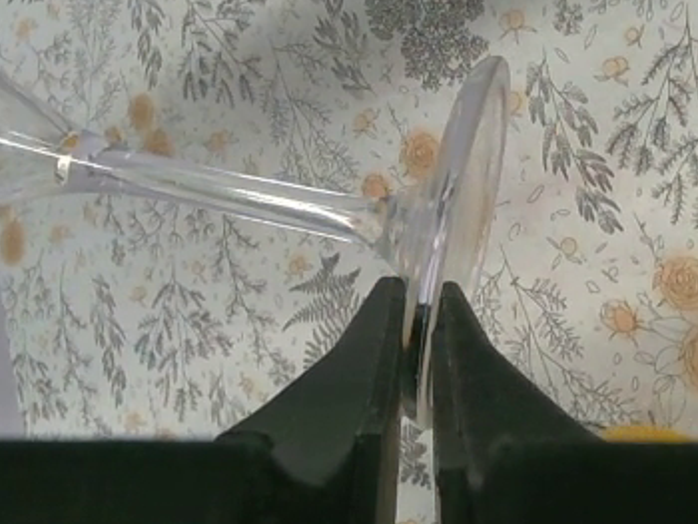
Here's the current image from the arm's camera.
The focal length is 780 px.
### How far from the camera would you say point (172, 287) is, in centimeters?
61.1 cm

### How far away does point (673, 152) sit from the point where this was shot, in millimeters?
382 mm

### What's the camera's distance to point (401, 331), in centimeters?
11.8 cm

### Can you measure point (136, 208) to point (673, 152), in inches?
16.4 in

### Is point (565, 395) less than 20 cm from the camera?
No

